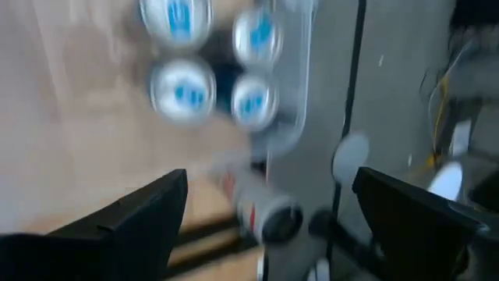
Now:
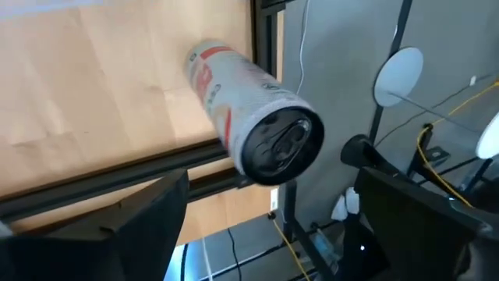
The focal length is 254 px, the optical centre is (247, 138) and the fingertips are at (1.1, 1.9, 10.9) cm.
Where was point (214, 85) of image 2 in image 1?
[238, 188]
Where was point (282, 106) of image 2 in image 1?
[282, 205]
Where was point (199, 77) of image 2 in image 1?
[225, 182]
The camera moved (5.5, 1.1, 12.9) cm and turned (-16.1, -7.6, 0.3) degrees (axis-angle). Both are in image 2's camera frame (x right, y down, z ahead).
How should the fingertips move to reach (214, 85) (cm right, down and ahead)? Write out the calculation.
Match in image 1: (238, 188)
Lens distortion: small
Without the rotation = (238, 188) rotated by (16.1, 7.6, -0.3) degrees = (272, 116)
Shift in x = 272 - 214 = 58 px
Pixels from centre = 272 - 247 = 25 px
Depth = (focal length * move right - pixels from centre * move ahead) / shift = (254 * 5.5 - 25 * 12.9) / 58 = (1397 - 322.5) / 58 = 1074.5 / 58 = 18.5 cm
Right of the camera = (x - centre x) * depth / focal length = (214 - 247) * 18.5 / 254 = -2.4 cm
Down from the camera = (y - centre y) * depth / focal length = (85 - 138) * 18.5 / 254 = -3.9 cm
From the fingertips = (right, down, depth) - fingertips = (-2.4, -3.9, 18.5) - (1.1, 1.9, 10.9) = (-3.5, -5.8, 7.6) cm
Is that point where the fingertips would close? no
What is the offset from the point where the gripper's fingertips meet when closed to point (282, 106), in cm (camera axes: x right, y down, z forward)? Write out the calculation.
Match in image 1: (282, 205)
Lens distortion: small
Without the rotation = (282, 205) rotated by (16.1, 7.6, -0.3) degrees = (316, 133)
Shift in x = 316 - 282 = 34 px
Pixels from centre = 316 - 247 = 69 px
Depth = (focal length * move right - pixels from centre * move ahead) / shift = (254 * 5.5 - 69 * 12.9) / 34 = (1397 - 890.1) / 34 = 506.9 / 34 = 14.9 cm
Right of the camera = (x - centre x) * depth / focal length = (282 - 247) * 14.9 / 254 = 2.1 cm
Down from the camera = (y - centre y) * depth / focal length = (106 - 138) * 14.9 / 254 = -1.9 cm
From the fingertips = (right, down, depth) - fingertips = (2.1, -1.9, 14.9) - (1.1, 1.9, 10.9) = (1.0, -3.8, 4.0) cm
Is that point where the fingertips would close? no
